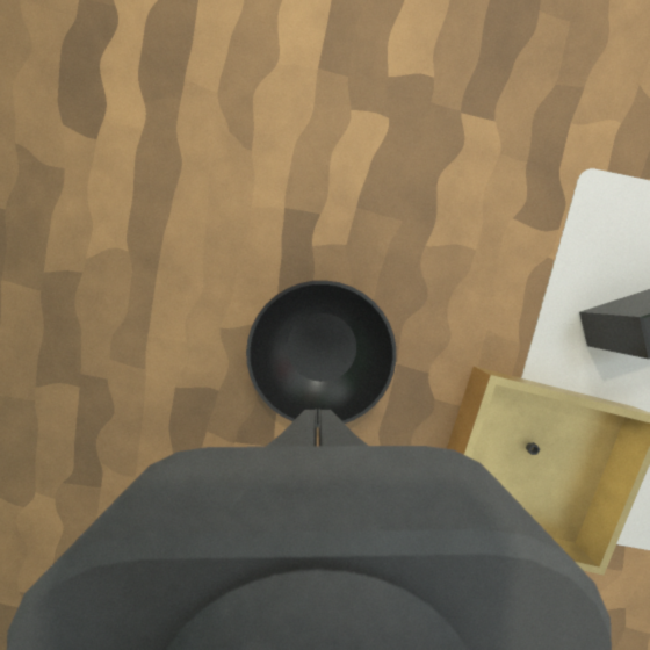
(1) What's the depth to the tray at pixel (569, 462)?
(a) 276 mm
(b) 454 mm
Solution: (a)
(2) From the camera, how far is the bowl at pixel (320, 351)?
(a) 73 mm
(b) 138 mm
(c) 263 mm
Solution: (c)
(3) what is distance between the tray at pixel (569, 462) and the point at (416, 173)
(a) 729 mm
(b) 1119 mm
(c) 475 mm
(d) 309 mm
Solution: (d)
(4) what depth is the point at (57, 441) at
(a) 278 mm
(b) 898 mm
(c) 411 mm
(d) 607 mm
Solution: (a)
(5) Where along the depth axis is the nut at pixel (534, 450), counting from the camera?
(a) 148 mm
(b) 80 mm
(c) 272 mm
(d) 44 mm
Solution: (c)
